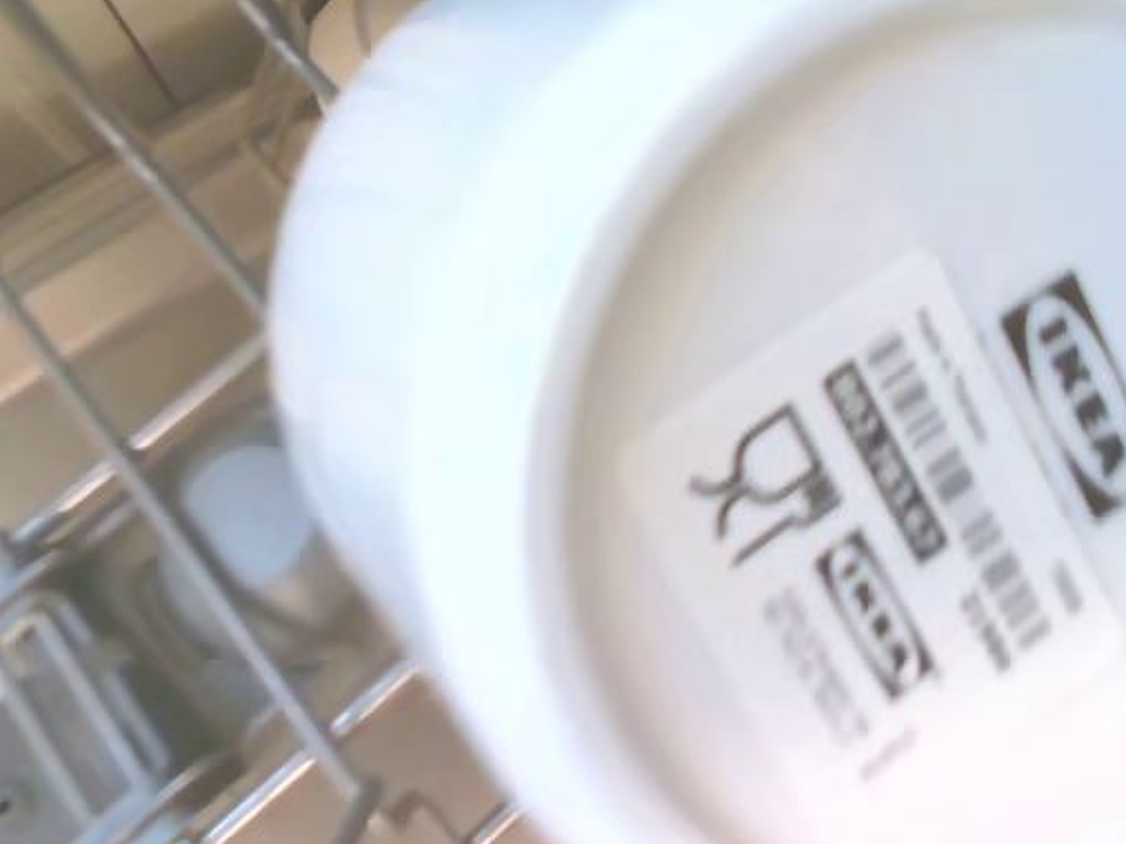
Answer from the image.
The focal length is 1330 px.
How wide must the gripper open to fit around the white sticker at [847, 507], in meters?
0.029 meters
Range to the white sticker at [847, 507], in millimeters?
100 millimeters
